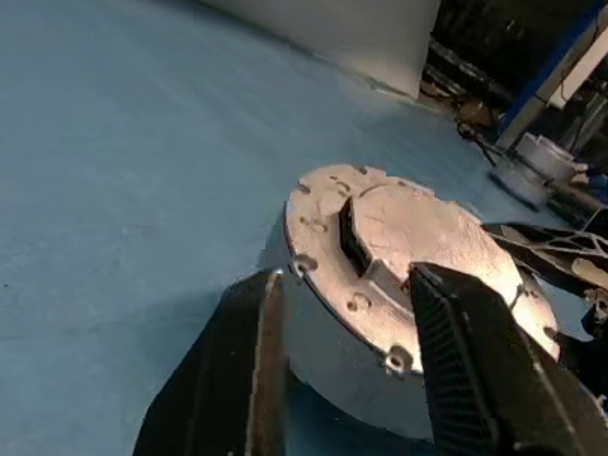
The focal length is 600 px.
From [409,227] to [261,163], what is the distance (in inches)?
7.27

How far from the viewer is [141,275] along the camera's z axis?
0.20 meters

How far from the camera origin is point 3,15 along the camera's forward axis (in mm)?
308

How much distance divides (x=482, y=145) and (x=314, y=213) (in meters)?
0.88

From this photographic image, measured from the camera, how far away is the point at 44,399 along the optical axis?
140 millimetres

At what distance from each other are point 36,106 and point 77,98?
0.03 m

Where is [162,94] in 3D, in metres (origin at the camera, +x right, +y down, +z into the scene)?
(-0.086, -0.081, 0.357)

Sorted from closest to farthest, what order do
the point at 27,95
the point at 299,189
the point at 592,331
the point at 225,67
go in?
the point at 299,189
the point at 592,331
the point at 27,95
the point at 225,67

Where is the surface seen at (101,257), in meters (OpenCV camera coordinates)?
(-0.067, 0.010, 0.196)

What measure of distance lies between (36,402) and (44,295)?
1.46 inches

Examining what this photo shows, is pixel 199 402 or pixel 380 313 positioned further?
pixel 380 313

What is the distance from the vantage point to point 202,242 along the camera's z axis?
243 millimetres

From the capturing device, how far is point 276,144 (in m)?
0.41

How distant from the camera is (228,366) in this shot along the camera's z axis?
73mm

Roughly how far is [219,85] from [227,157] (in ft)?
0.42

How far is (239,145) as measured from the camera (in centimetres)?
36.5

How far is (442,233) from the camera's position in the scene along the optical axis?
193mm

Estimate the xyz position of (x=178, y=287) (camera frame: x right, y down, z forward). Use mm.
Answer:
(-44, 21, 208)

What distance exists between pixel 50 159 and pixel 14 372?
106mm

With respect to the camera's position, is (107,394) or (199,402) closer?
(199,402)

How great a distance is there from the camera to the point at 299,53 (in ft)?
2.58

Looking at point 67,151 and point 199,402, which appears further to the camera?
point 67,151

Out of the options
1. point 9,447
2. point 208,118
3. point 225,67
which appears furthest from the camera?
point 225,67
